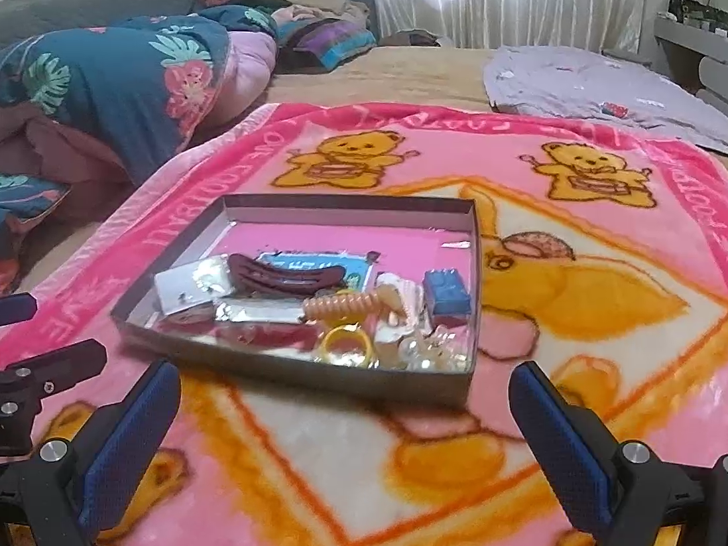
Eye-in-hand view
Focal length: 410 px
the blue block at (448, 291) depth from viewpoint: 0.309 m
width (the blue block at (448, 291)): 0.035 m
